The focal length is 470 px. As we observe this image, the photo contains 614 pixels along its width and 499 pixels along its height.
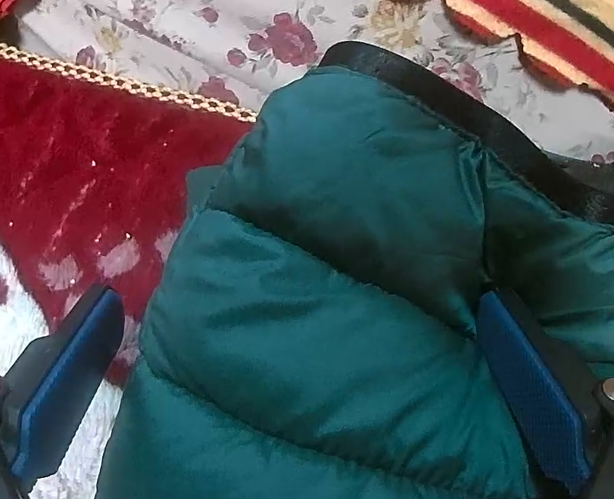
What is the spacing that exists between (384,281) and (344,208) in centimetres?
1.9

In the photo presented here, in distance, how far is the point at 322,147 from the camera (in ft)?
0.329

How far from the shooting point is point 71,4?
196 millimetres

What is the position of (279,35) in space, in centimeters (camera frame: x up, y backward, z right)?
(9.2, -18.7, -1.2)

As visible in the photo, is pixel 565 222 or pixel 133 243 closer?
pixel 565 222

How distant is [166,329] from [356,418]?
4.5cm

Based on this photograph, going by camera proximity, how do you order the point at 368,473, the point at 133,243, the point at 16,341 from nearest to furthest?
the point at 368,473, the point at 16,341, the point at 133,243

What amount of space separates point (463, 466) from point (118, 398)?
0.110 meters

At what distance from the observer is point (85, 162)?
196mm

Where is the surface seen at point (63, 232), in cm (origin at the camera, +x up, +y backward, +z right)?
(0.4, -18.1, -10.4)

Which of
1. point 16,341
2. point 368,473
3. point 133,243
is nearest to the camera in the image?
point 368,473

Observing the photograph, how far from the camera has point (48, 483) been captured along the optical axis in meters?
0.123

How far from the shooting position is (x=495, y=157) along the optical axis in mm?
98

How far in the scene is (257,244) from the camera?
0.329 ft

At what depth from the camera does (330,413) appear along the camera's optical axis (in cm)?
9.1

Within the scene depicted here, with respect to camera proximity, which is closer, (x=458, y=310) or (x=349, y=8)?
(x=458, y=310)

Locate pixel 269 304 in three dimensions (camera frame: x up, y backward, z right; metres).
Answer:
(-0.011, -0.096, -0.008)

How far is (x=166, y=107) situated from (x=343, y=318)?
0.158 metres

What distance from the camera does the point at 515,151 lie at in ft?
0.320

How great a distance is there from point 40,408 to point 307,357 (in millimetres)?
53

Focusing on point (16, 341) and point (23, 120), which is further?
point (23, 120)

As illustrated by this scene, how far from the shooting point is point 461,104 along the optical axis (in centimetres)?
10.0
